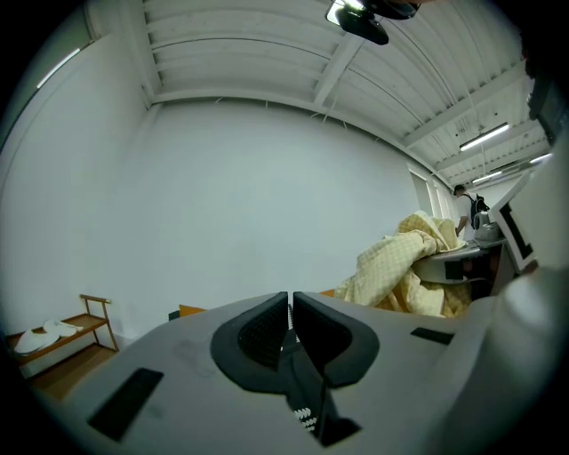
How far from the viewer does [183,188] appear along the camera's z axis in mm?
852

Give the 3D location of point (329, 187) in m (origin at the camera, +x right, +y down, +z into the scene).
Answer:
(0.421, -0.384, 1.236)

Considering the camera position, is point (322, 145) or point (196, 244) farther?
point (322, 145)

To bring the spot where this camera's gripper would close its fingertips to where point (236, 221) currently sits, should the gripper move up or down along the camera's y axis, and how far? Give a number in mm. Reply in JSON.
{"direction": "up", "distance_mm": 89}

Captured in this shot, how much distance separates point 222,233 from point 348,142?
1761 mm

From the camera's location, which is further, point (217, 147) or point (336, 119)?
point (336, 119)

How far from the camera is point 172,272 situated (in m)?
0.746

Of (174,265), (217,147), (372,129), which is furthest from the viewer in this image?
(372,129)

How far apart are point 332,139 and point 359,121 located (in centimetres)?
55.8

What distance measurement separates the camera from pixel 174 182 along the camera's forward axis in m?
0.834

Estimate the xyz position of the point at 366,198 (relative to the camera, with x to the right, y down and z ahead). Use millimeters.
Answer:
(920, -319, 1376)

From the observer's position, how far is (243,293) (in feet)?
2.872

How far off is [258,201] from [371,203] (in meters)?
1.254

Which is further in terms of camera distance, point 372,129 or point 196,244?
point 372,129

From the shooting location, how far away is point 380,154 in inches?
65.24

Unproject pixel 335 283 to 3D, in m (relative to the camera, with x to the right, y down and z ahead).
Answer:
(0.442, 0.511, 1.099)

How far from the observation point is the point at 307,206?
3.702ft

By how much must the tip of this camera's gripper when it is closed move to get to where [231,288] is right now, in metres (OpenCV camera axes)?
(-0.390, 0.383, 0.748)

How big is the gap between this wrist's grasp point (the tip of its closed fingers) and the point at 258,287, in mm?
918

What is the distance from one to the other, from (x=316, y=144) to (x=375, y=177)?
0.902 meters

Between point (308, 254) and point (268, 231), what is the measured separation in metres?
0.380

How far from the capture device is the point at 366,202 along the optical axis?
4.480 feet

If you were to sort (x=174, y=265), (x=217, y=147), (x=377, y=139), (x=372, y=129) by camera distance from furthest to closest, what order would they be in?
(x=377, y=139) > (x=372, y=129) > (x=217, y=147) > (x=174, y=265)

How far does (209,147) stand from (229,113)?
0.494 m

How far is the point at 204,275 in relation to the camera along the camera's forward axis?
81.7 cm

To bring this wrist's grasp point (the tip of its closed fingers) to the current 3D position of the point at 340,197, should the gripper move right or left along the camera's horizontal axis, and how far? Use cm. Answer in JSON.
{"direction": "right", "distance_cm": 52.7}

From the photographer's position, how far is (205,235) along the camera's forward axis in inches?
33.93
